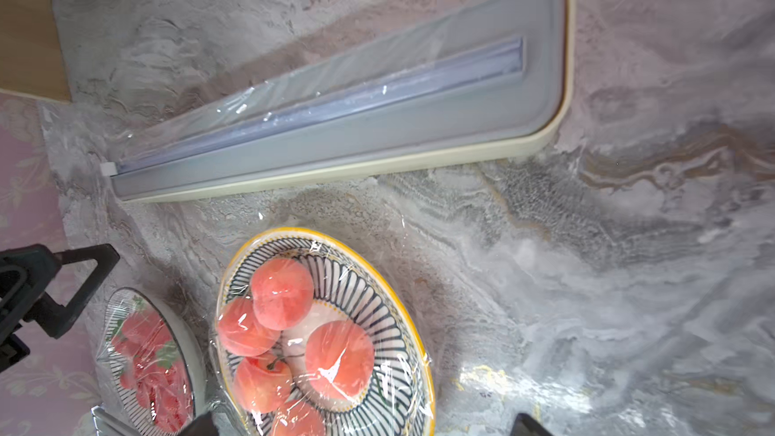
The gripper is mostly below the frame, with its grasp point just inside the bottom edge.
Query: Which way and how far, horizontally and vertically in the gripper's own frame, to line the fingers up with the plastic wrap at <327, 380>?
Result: Left 2.2 cm; down 6.7 cm.
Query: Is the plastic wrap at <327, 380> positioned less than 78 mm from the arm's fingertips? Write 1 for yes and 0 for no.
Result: 0
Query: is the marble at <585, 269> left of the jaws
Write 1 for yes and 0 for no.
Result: 0
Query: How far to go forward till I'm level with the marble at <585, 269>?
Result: 8.0 cm.
